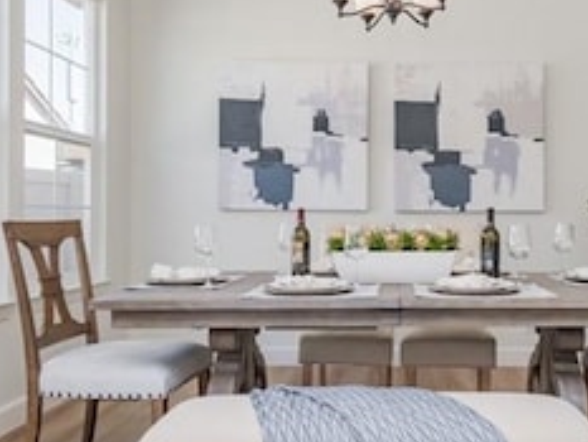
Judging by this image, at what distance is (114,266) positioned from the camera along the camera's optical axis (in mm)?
4619

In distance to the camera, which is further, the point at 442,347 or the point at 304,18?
the point at 304,18

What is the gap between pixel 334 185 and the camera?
14.9ft

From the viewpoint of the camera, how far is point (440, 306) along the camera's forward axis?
2.08 m

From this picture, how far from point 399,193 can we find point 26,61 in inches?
88.7

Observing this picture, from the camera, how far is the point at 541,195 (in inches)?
171

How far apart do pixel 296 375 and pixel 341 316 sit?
2.31 m

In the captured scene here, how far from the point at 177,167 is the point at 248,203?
1.79 feet

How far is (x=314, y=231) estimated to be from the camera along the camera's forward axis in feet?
15.2

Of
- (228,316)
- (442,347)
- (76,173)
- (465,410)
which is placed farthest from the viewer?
(76,173)

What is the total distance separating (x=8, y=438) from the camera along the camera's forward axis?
3246 mm

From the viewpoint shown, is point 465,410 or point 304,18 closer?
point 465,410

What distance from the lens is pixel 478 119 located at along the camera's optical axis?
4.42 m

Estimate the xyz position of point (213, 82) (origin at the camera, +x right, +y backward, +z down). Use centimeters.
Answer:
(-50, -474, -92)

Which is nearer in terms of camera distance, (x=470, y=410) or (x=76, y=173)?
(x=470, y=410)

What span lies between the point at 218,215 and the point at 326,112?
1.00 metres

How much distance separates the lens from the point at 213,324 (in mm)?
2229

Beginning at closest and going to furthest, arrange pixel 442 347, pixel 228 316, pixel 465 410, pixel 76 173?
pixel 465 410
pixel 228 316
pixel 442 347
pixel 76 173

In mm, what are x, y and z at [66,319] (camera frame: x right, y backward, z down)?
(-844, -2798, 381)

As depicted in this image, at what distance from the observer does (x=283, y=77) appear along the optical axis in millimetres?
4607

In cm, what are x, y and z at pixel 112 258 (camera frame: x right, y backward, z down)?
(-111, -459, 24)

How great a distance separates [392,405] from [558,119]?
10.6 feet

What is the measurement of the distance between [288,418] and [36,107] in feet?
8.94
